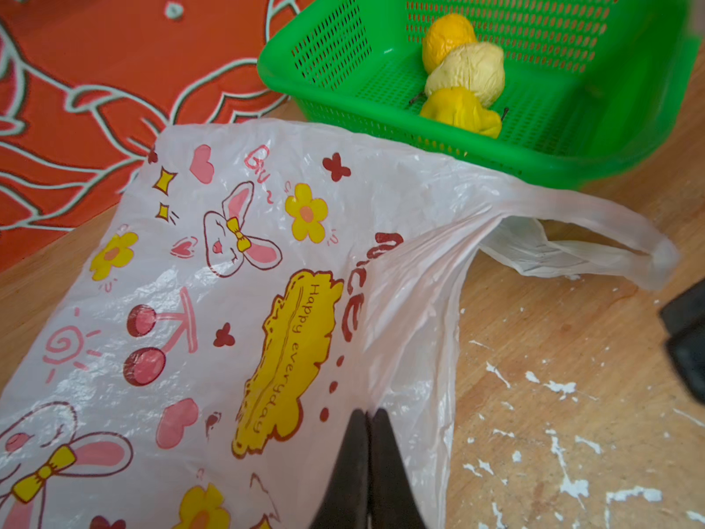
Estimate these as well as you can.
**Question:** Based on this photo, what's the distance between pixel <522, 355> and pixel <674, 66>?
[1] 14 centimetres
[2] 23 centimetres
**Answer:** 2

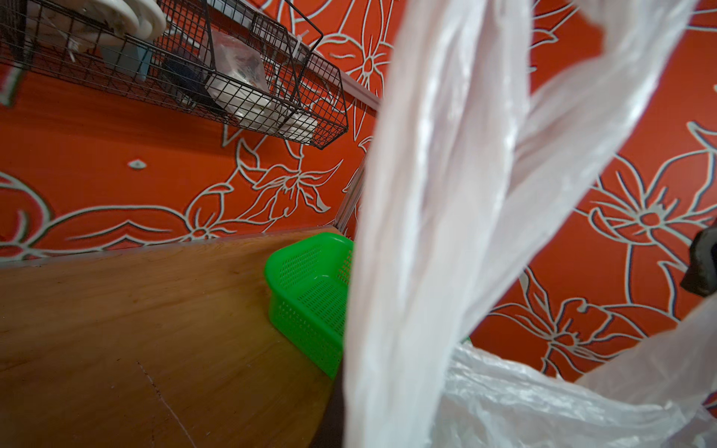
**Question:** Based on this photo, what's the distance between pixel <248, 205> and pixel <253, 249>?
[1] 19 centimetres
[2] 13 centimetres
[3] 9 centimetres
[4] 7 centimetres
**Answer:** 3

